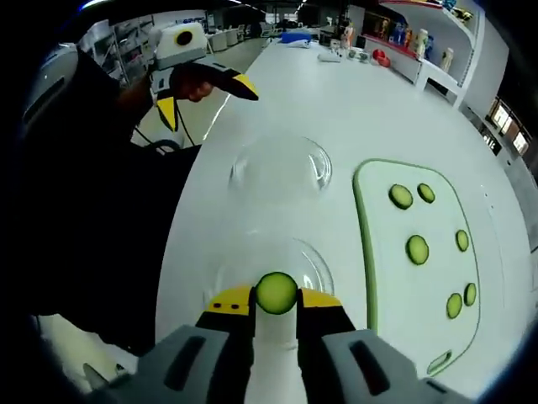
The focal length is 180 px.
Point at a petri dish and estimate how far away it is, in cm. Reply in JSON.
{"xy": [281, 168], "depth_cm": 20.6}
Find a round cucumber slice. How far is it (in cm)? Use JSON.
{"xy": [417, 248], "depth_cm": 13.9}
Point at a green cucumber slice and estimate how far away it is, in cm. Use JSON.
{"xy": [400, 195], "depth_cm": 17.2}
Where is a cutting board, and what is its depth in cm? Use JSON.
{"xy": [409, 294], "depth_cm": 12.1}
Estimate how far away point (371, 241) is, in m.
0.151
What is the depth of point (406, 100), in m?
0.370
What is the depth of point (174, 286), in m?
0.134
